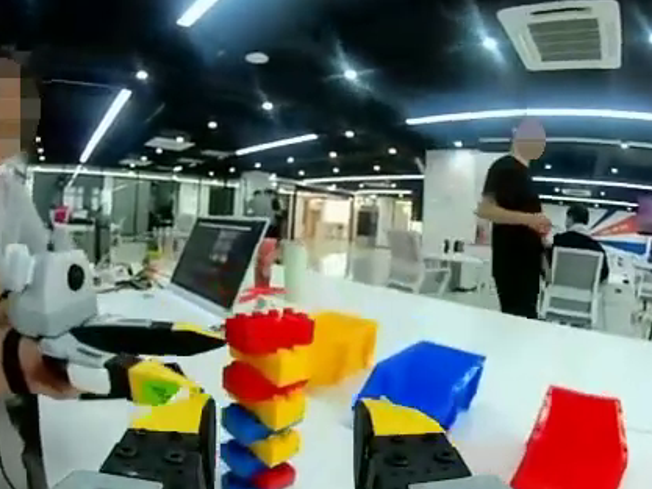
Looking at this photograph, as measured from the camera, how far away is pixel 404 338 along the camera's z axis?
72.7 cm

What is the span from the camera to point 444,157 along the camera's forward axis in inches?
197.13

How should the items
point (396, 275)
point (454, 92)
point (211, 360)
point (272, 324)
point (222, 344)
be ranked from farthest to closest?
point (454, 92), point (396, 275), point (211, 360), point (222, 344), point (272, 324)

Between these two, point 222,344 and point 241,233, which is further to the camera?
point 241,233

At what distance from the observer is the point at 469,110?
12.032 ft

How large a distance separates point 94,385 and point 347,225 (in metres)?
4.897

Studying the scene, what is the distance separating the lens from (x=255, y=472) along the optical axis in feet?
0.715

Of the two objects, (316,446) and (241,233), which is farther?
(241,233)

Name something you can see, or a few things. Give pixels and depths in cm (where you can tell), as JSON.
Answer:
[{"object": "tower", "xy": [266, 400], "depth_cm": 21.6}, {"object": "yellow bin", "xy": [343, 338]}, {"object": "laptop", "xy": [214, 267], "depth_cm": 78.0}]

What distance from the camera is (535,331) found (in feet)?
2.529

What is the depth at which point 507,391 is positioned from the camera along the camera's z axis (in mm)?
458

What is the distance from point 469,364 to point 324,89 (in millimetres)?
3860

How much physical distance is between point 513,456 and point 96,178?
6.113 metres

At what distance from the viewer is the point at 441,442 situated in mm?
74

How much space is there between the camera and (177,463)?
5.8cm

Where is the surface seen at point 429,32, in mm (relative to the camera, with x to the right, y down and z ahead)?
(960, -1835, 2346)

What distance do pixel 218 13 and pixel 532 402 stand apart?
123.48 inches

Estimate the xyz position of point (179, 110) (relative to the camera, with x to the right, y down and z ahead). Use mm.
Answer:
(-2090, -1986, 4173)
